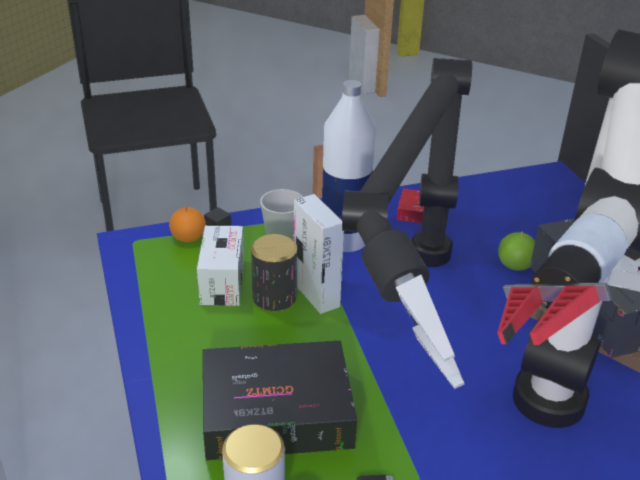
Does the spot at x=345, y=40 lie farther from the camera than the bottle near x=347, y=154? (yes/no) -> yes
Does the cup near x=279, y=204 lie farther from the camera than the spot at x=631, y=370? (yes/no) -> yes
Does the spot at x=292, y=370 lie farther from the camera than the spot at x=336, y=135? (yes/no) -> no
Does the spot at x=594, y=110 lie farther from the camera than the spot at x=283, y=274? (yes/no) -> yes
